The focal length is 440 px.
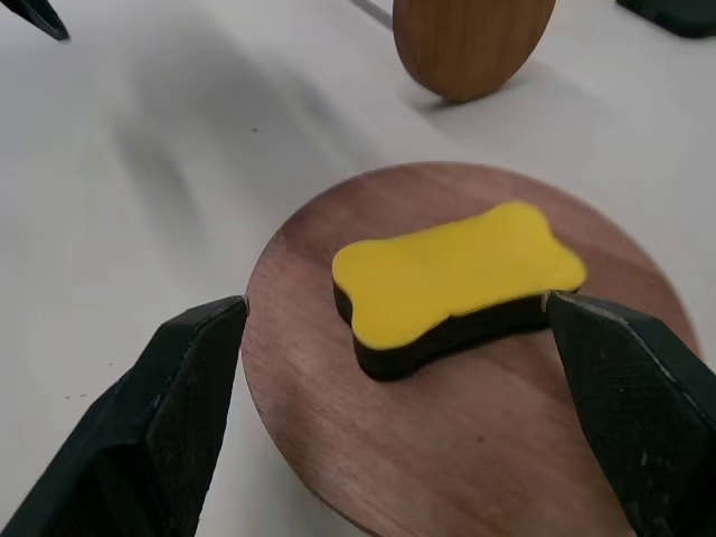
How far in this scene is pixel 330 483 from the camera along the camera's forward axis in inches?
4.56

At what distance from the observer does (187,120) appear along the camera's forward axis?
246mm

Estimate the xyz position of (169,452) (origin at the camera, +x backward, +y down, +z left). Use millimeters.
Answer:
(-62, 26, 26)

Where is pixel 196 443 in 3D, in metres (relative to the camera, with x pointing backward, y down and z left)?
(-0.071, 0.028, 0.025)

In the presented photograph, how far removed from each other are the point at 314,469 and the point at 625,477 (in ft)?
0.25

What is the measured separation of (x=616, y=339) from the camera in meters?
0.07

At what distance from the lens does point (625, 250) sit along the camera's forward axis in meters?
0.17

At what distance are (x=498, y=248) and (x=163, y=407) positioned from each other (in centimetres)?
11.0

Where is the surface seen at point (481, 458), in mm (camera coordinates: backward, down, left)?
(-120, 52, -35)

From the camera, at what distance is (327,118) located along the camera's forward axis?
0.25 meters

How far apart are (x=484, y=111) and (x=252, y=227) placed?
156 mm

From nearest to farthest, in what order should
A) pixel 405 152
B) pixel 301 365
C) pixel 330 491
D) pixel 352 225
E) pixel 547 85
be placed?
1. pixel 330 491
2. pixel 301 365
3. pixel 352 225
4. pixel 405 152
5. pixel 547 85

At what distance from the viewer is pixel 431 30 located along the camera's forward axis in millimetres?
211

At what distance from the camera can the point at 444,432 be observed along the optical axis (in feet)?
0.41

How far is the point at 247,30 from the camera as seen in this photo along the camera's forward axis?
32.1 cm

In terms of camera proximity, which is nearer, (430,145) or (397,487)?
(397,487)

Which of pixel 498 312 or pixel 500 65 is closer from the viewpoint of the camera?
pixel 498 312

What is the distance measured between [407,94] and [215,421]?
236 millimetres

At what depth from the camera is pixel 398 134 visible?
239 mm

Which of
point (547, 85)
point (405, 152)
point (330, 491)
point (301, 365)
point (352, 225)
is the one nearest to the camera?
point (330, 491)

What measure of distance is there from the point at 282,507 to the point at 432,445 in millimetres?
44

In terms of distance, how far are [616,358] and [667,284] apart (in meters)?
0.11

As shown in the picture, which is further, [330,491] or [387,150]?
[387,150]
